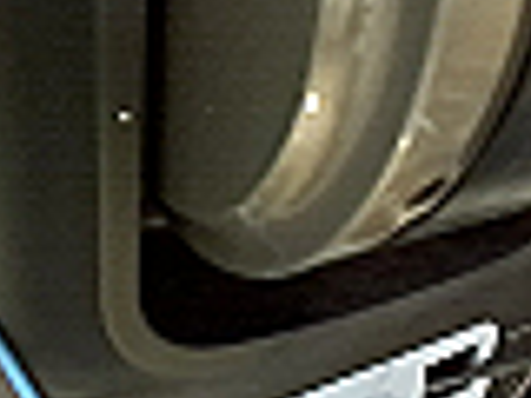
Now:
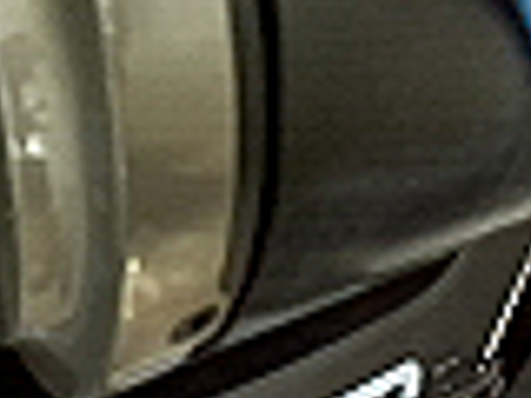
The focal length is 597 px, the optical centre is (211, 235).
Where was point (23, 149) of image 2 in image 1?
[337, 5]
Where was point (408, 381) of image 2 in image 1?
[482, 342]
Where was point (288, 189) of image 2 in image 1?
out of view
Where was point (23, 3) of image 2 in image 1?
out of view
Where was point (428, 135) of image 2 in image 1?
out of view
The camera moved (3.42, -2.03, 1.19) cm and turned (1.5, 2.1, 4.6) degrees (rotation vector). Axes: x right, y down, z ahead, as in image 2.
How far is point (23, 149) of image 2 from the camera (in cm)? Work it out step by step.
Match in image 1: (337, 5)
Lens distortion: small
Corrected for the turn = (337, 5) rotated by (-1.5, -2.1, -4.6) degrees = (295, 16)
Disparity in x = 295 - 23 = 272 px
Pixels from centre = 295 - 211 = 84 px
Depth = (focal length * move right - pixels from centre * move ahead) / disparity = (597 * 3.42 - 84 * 1.19) / 272 = (2041.74 - 99.96) / 272 = 1941.78 / 272 = 7.1 cm
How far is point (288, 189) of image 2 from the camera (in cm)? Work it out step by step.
Match in image 1: out of view, so can't triangulate
Estimated depth ≈ 8.1 cm
